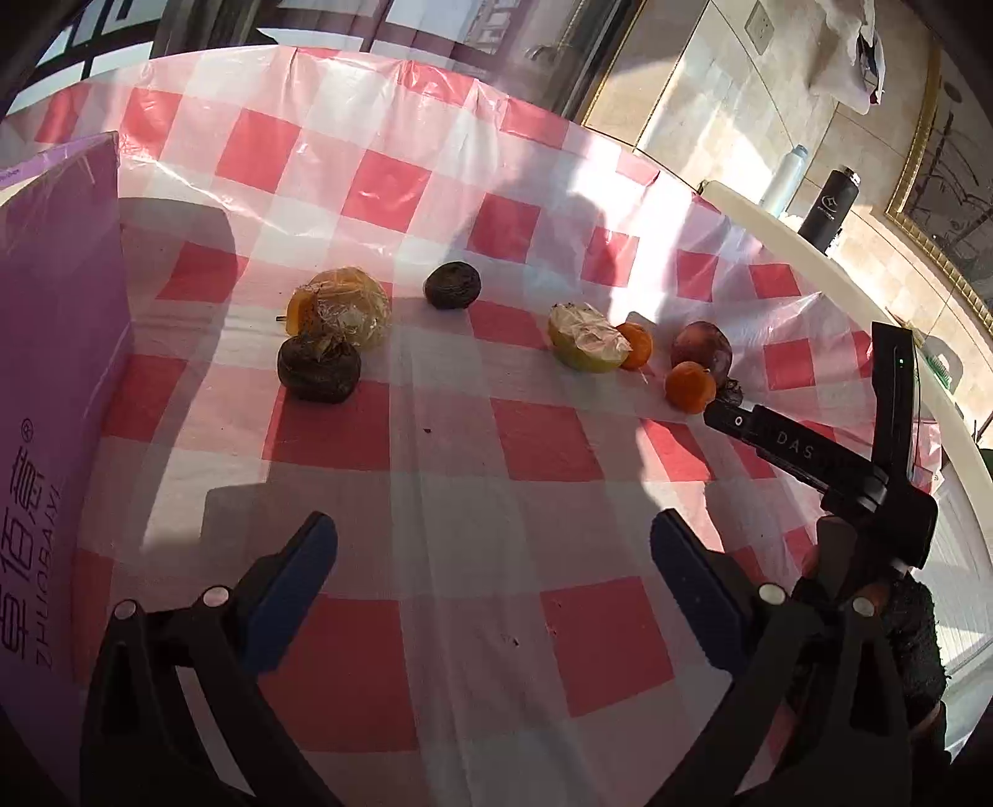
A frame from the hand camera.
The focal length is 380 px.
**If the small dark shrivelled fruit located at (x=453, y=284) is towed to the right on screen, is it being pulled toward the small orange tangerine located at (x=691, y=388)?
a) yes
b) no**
a)

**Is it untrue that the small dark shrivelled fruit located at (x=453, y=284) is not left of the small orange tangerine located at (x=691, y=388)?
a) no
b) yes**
b)

